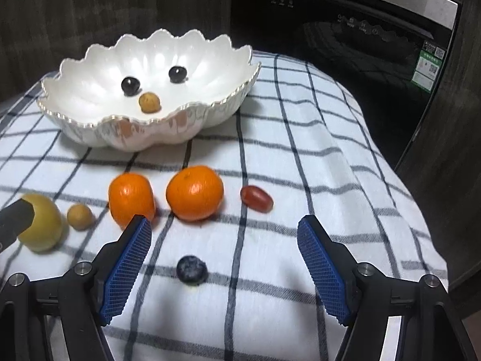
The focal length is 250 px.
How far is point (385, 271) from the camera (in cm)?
13.8
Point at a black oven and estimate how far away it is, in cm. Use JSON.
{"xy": [378, 32], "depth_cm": 37.2}
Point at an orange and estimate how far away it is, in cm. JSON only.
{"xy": [194, 193], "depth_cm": 18.3}
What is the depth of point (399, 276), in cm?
12.9
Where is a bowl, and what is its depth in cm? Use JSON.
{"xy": [83, 99], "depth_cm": 31.8}
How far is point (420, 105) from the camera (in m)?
0.35
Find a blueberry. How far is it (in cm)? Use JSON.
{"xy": [192, 272], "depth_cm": 15.3}
